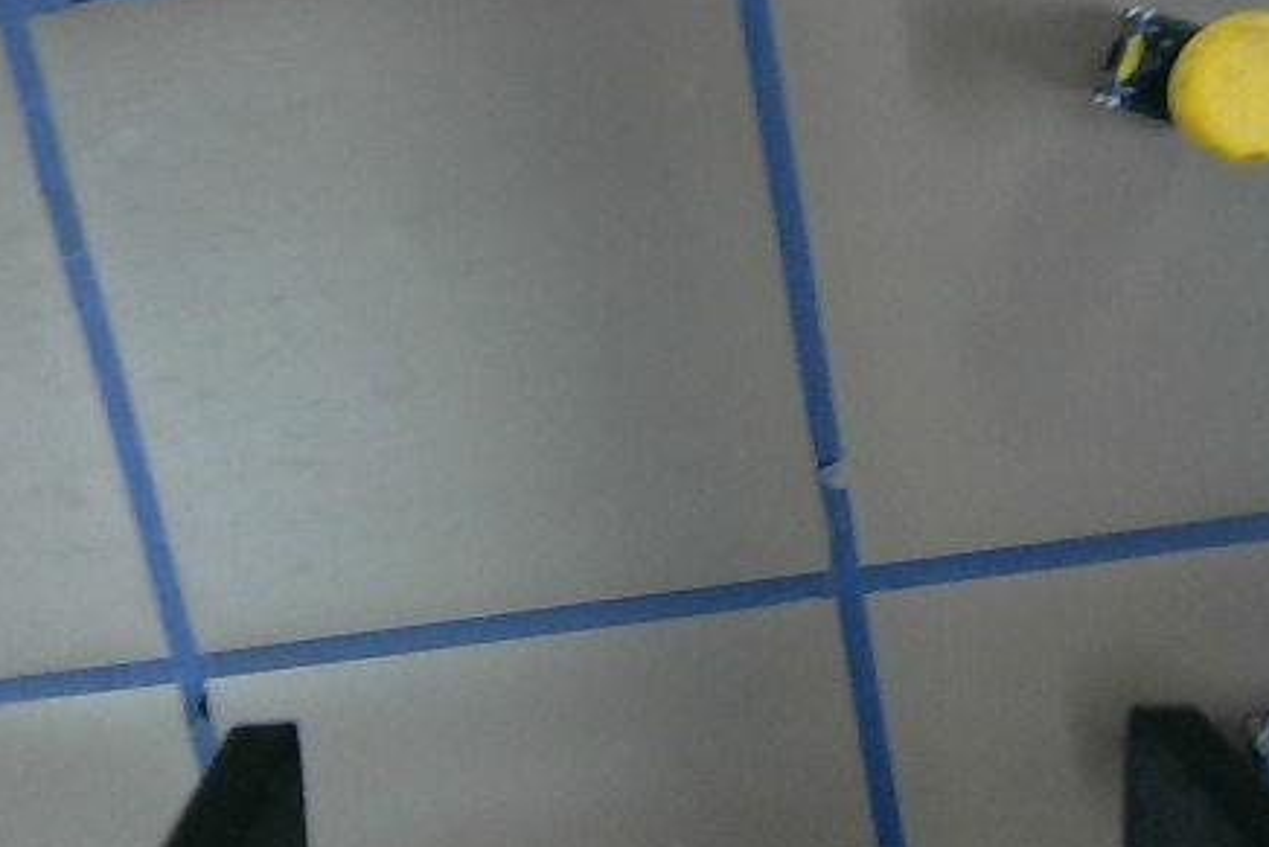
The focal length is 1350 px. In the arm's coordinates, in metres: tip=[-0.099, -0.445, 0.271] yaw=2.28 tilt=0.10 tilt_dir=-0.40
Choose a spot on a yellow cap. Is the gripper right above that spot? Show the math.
Yellow cap: pixel (1250, 82)
Spot straight below the gripper: (724, 308)
Gap right in the image ≈ 0.131 m
Gap up in the image ≈ 0.072 m
Image right, in the arm's axes = (cos(yaw), sin(yaw)) = (cos(2.28), sin(2.28)) = (-0.651, 0.759)
Image up, in the arm's axes = (-sin(yaw), cos(yaw)) = (-0.759, -0.651)
Move = gap right · image right + gap up · image up = 0.131 · (-0.651, 0.759) + 0.072 · (-0.759, -0.651) = (-0.140, 0.053) m
New position = tip + move = (-0.099, -0.445) + (-0.140, 0.053) = (-0.239, -0.392) m
Distance to move = √((-0.140)² + 0.053²) = 0.150 m
Lined up (within 0.02 m)? 0.150 ≥ 0.02, so no
